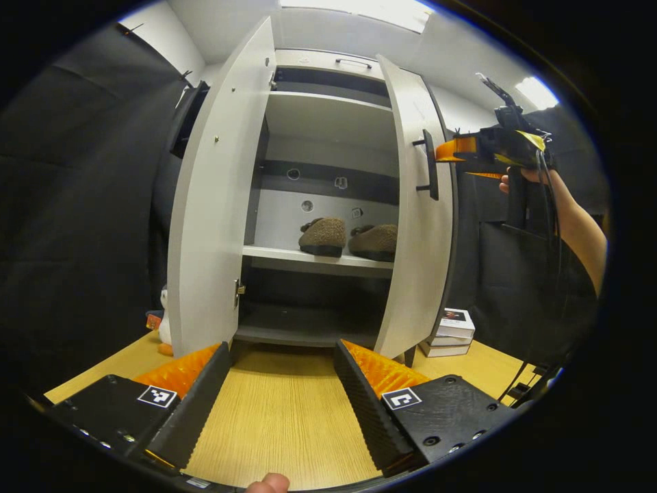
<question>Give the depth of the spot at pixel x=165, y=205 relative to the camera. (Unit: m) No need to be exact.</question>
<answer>0.70</answer>
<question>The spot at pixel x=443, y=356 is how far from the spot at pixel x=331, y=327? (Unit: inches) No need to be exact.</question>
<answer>16</answer>
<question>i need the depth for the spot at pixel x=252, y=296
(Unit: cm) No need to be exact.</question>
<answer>67</answer>
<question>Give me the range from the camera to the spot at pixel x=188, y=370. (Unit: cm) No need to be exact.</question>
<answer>8</answer>
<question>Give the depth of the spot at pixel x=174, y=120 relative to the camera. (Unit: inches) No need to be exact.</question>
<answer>27</answer>
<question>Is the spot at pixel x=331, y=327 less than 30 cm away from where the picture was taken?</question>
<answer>No.</answer>
